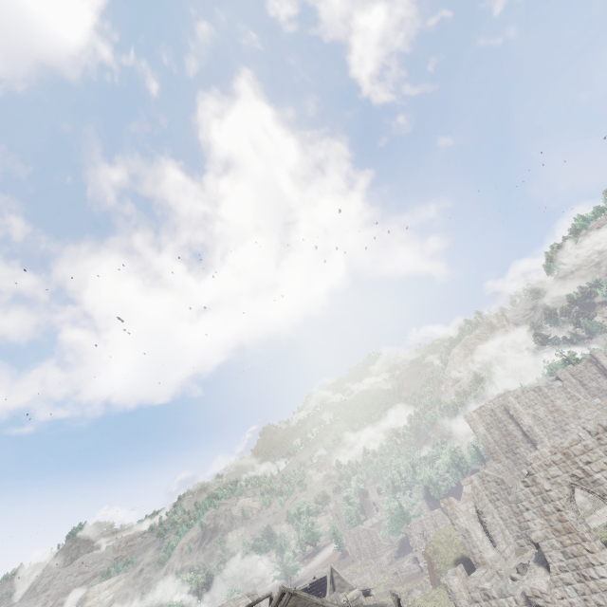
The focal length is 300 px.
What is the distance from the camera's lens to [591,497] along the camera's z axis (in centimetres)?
2742

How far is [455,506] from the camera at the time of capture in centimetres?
2452

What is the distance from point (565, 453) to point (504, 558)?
1355 centimetres

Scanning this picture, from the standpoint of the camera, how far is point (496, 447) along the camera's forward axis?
35.9m

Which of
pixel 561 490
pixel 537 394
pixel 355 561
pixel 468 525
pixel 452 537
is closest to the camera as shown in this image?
pixel 561 490

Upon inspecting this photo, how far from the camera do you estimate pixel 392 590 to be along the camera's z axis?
57.9 feet

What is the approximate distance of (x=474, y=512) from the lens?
1012 inches

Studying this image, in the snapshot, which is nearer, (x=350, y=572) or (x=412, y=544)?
(x=412, y=544)

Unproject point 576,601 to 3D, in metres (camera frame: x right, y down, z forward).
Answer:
(14.14, 15.47, 15.74)

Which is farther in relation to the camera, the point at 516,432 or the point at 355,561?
the point at 355,561

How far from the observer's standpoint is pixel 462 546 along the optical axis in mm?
28109

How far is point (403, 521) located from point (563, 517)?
2070 inches

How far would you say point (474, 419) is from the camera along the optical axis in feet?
125

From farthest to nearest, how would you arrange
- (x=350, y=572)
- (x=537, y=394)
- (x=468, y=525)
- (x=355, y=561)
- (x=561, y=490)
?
(x=355, y=561)
(x=350, y=572)
(x=537, y=394)
(x=468, y=525)
(x=561, y=490)

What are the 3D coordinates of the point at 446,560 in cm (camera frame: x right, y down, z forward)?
(1352, 2430, 2875)

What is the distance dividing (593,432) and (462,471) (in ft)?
220

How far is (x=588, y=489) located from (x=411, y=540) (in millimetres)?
40074

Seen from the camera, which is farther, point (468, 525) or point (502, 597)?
point (468, 525)

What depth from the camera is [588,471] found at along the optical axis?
53.2 feet

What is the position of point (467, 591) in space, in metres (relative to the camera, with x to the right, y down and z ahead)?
(10.44, 18.36, 19.36)

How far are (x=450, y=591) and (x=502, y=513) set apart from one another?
1053 centimetres

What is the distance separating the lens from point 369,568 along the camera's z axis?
5981 cm

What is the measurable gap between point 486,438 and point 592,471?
23.0 metres
